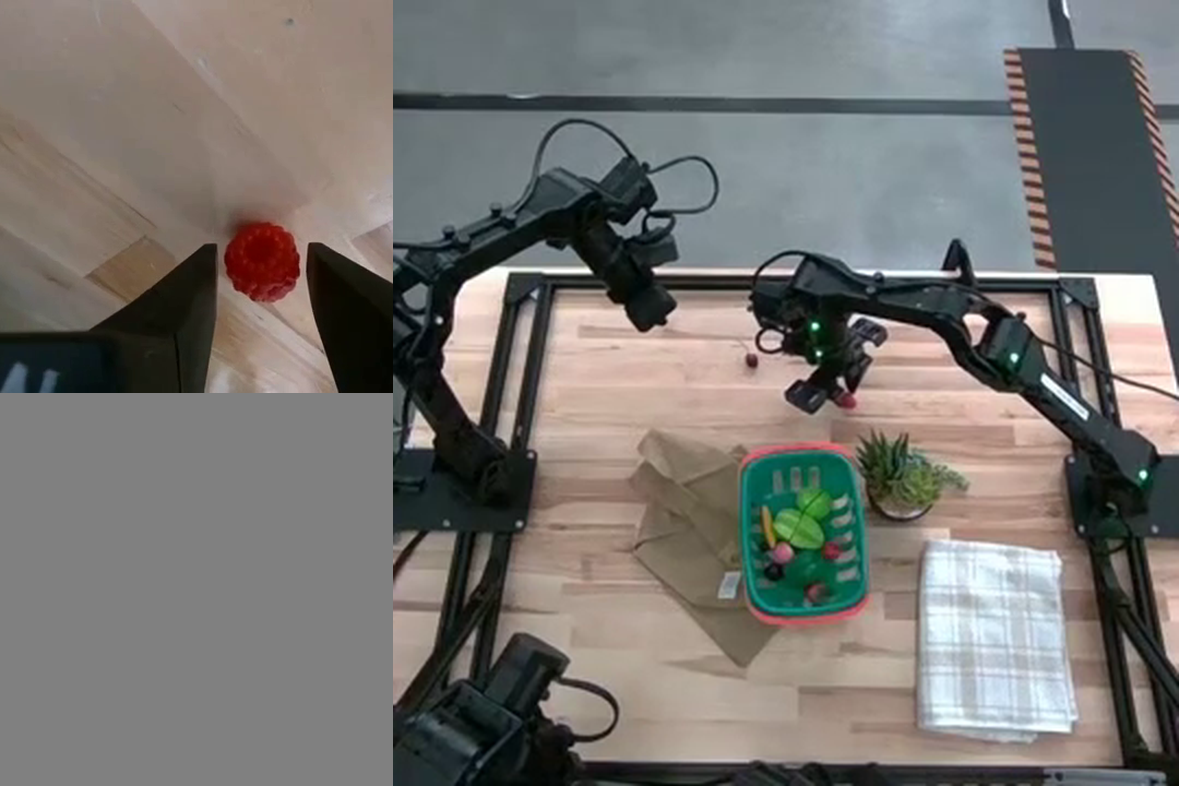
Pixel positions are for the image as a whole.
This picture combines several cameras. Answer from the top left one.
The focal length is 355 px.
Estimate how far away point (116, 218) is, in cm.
11.5
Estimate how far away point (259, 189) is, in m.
0.105
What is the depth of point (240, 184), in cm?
10.4
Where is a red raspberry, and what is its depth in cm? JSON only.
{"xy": [262, 260], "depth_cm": 10.7}
